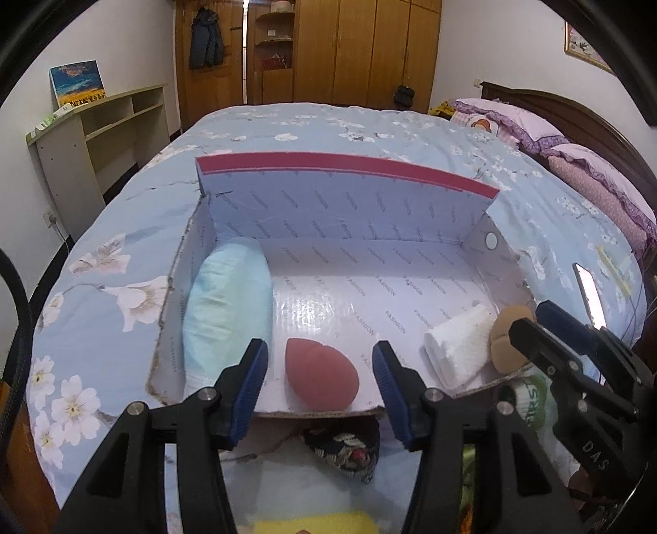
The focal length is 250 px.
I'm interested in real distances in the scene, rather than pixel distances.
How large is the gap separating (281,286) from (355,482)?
0.522 feet

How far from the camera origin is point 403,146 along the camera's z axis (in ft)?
1.836

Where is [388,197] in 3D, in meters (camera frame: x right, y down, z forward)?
(0.063, -0.074, 0.209)

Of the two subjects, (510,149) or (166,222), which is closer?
(166,222)

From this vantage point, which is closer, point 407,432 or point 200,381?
point 407,432

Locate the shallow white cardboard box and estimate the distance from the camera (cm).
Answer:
(411, 262), 23.5 cm

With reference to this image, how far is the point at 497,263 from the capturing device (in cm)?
20.5

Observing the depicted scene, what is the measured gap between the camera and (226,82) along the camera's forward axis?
2.130 meters

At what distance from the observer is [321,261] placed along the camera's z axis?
22.6 centimetres

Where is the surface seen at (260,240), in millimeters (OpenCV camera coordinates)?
(-55, -39, 237)

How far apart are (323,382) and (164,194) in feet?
1.130

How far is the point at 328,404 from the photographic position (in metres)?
0.131

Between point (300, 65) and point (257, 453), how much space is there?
2.925 meters

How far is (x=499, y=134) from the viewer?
90.0 centimetres

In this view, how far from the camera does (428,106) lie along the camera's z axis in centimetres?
230.2

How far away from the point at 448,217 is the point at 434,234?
0.028 metres

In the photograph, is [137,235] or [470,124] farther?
[470,124]

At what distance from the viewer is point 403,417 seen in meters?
0.069

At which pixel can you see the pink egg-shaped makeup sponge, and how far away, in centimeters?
[320,376], 13.5 centimeters
